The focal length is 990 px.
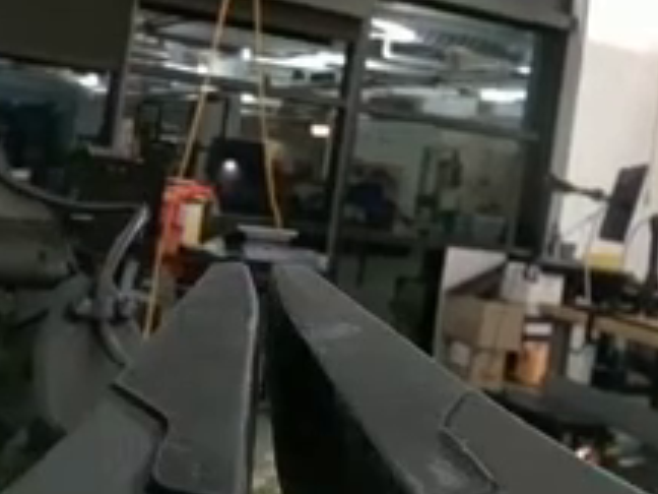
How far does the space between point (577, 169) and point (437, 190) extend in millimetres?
706

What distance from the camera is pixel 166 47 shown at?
4900 mm

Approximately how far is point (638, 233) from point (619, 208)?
153 millimetres

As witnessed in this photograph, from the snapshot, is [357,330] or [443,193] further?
[443,193]

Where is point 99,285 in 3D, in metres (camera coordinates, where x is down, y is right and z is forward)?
(0.018, -0.109, 0.463)

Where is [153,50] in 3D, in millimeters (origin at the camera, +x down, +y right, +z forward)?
(-989, -884, 4881)

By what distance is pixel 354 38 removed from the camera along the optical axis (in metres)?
5.185

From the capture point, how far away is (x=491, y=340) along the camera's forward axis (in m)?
5.482

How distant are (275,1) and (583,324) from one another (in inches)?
87.07

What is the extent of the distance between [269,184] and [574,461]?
507.9 centimetres

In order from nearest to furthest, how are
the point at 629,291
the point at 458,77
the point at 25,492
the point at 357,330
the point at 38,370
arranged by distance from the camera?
the point at 25,492 < the point at 357,330 < the point at 38,370 < the point at 629,291 < the point at 458,77

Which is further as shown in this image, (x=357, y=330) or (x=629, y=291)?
(x=629, y=291)

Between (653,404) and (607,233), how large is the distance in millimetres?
804

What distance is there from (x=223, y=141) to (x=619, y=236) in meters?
1.912

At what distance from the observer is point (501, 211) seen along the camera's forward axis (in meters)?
5.514

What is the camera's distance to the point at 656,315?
4.068m

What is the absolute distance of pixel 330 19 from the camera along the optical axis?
513.9cm

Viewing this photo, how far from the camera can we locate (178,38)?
4.913 metres

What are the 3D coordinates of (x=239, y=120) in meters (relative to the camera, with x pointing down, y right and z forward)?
(-0.650, -0.468, 5.053)

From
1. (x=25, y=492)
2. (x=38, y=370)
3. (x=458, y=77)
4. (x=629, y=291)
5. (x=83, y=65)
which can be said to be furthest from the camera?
(x=458, y=77)

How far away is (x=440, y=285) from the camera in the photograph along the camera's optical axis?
5.513m

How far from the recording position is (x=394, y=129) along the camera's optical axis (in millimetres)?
5290
